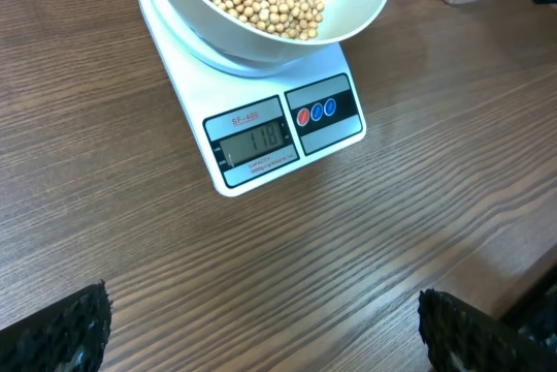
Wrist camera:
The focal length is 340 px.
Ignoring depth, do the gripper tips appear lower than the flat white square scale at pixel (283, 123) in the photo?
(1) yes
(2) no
(1)
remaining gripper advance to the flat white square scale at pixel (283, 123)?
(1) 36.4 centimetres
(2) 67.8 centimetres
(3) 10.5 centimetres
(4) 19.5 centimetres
(4)
